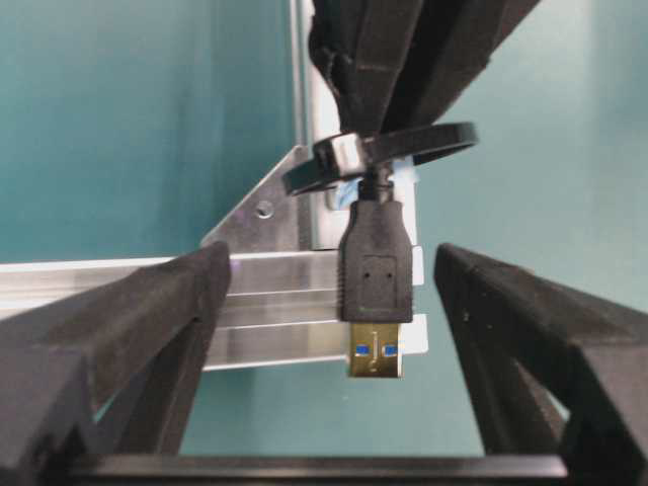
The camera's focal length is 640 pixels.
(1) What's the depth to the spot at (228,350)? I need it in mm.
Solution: Its depth is about 168 mm.
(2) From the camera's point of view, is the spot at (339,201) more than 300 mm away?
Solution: no
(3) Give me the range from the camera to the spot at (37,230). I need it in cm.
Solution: Around 18.9 cm.
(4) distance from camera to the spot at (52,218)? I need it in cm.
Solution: That's 19.0 cm.
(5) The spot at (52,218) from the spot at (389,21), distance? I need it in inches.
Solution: It comes to 4.9 in.
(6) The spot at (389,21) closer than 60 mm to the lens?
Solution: no
